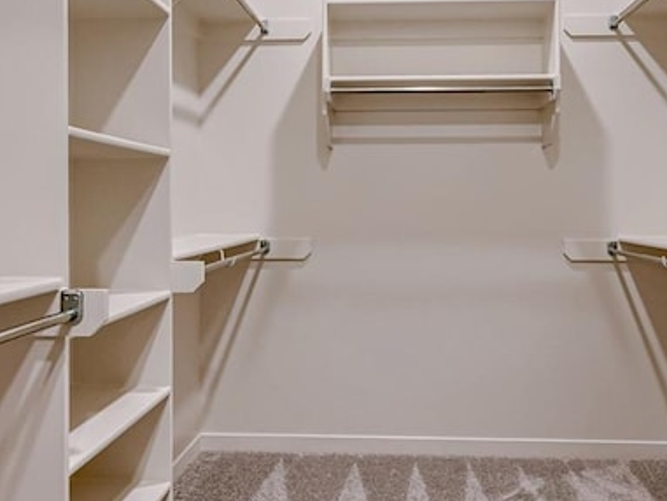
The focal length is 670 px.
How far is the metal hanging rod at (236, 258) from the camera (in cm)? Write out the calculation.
Edge pixels: (206, 272), (271, 242)
Actual size ≈ 29.8 cm
Apparent size = √((271 − 206)² + (272 − 242)²) = 72 px
Distance from the camera = focal length × actual size ÷ apparent size = 670 × 29.8 ÷ 72 = 277.3 cm
